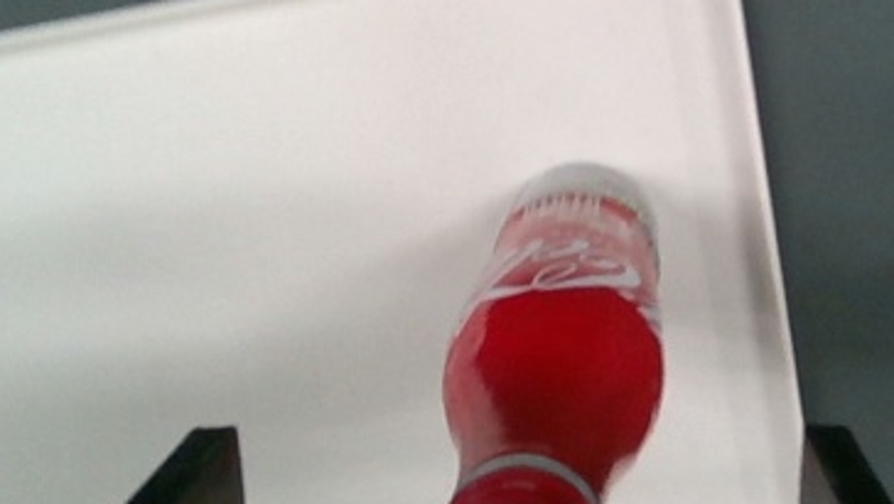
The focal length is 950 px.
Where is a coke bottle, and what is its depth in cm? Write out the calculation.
Pixel: (556, 352)
Edge pixels: (442, 388), (640, 447)
Size in the image = sqrt((640 - 442)**2 + (447 - 388)**2) = 207 px
Physical size ~ 4.4 cm
Depth = focal length * physical size / size in the image = 950 * 4.4 / 207 = 20.2 cm
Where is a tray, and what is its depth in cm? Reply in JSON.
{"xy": [72, 242], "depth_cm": 31.5}
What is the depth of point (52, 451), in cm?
32.9
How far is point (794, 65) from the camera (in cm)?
30.1
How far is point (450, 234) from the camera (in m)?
0.31
